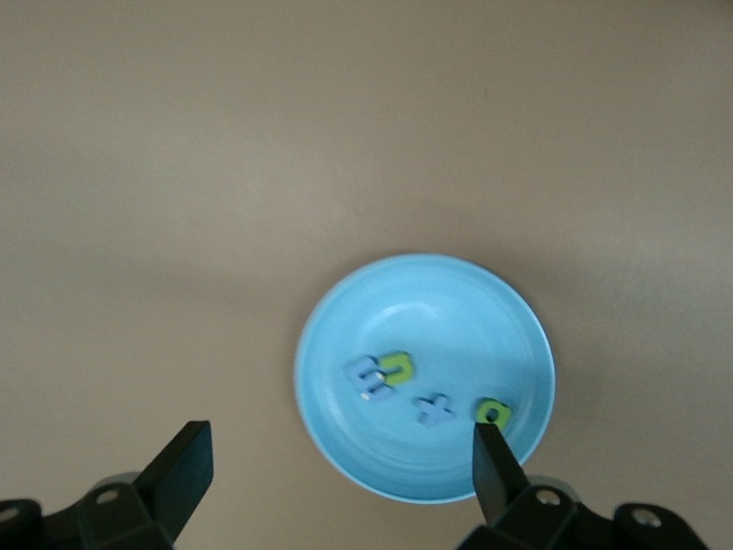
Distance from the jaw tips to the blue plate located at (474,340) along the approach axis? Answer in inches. approx. 7 inches
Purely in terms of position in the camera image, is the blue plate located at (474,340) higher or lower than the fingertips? higher
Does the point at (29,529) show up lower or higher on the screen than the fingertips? lower
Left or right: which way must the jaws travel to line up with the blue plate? right
